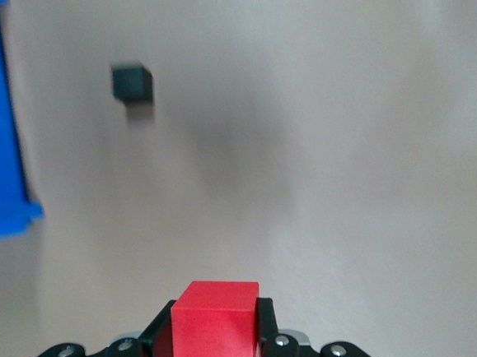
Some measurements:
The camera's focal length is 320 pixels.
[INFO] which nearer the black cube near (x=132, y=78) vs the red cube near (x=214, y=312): red cube
